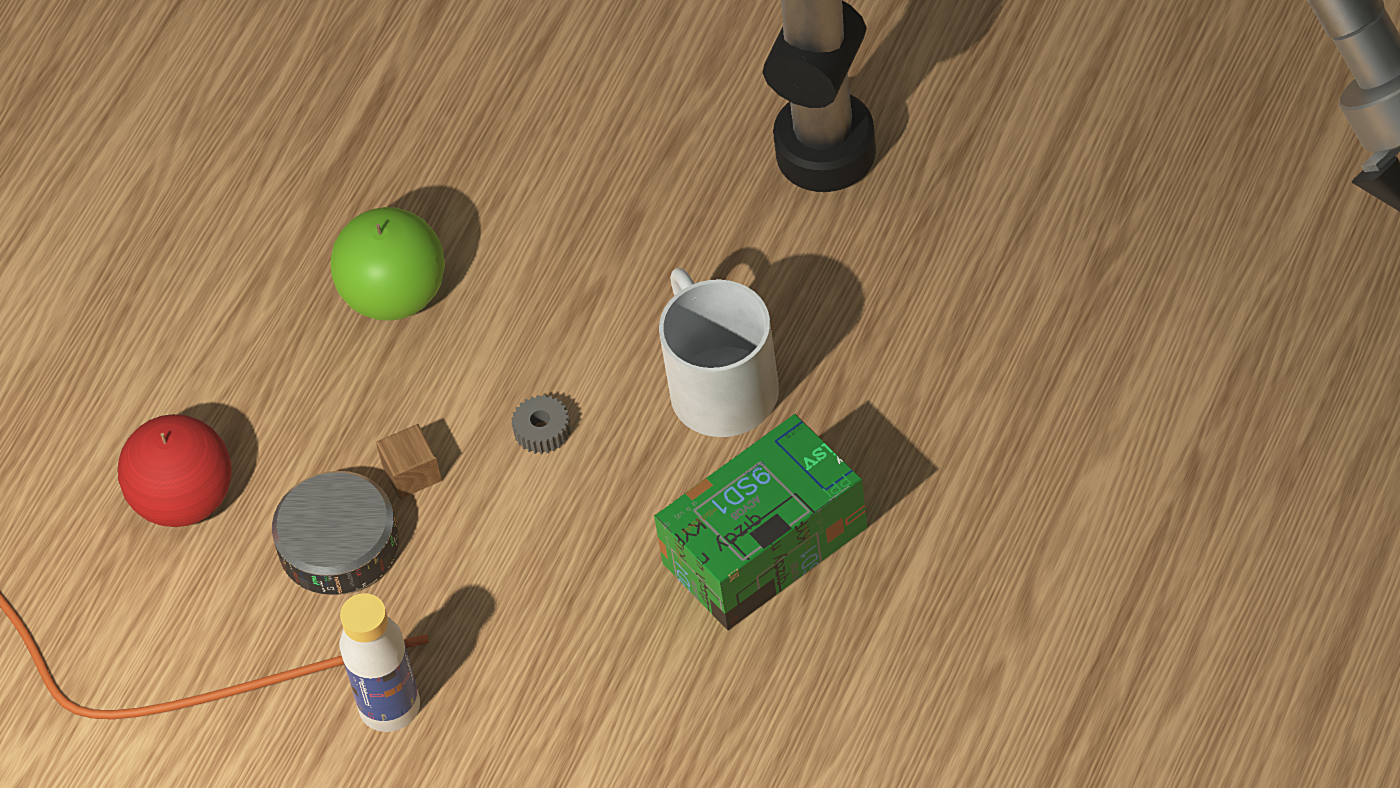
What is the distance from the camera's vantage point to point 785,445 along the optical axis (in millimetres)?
3205

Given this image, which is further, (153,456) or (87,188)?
(87,188)

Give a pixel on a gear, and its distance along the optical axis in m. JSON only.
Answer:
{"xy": [545, 433], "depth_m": 3.287}

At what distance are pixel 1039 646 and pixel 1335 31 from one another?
459mm

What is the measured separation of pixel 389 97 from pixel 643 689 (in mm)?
552

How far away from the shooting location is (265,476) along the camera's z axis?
330.6cm

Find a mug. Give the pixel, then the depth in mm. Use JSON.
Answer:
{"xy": [718, 356], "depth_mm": 3323}

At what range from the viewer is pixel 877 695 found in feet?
10.38

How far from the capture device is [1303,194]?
336.1 centimetres

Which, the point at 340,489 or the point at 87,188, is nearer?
the point at 340,489

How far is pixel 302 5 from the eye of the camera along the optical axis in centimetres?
353.9

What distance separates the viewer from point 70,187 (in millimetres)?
3463

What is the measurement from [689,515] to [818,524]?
8.8 centimetres

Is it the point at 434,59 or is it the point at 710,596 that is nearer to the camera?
the point at 710,596

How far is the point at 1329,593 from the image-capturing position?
3176 millimetres

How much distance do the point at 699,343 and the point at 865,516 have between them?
19.0 centimetres

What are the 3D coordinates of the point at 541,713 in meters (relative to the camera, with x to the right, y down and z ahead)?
(-0.108, 0.217, 3.179)

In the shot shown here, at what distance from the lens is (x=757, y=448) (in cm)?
320.5

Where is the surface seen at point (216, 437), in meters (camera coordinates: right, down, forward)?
(-0.337, 0.030, 3.263)
